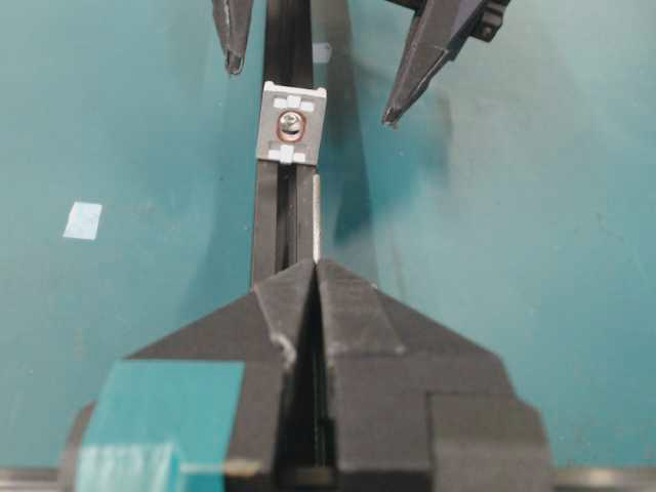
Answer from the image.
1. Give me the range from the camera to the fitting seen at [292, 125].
20.8 cm
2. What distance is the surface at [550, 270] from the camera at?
25.8 cm
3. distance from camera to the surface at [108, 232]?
23.6 cm
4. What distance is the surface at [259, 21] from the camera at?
34.9 cm
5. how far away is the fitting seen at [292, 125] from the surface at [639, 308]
14.9 cm
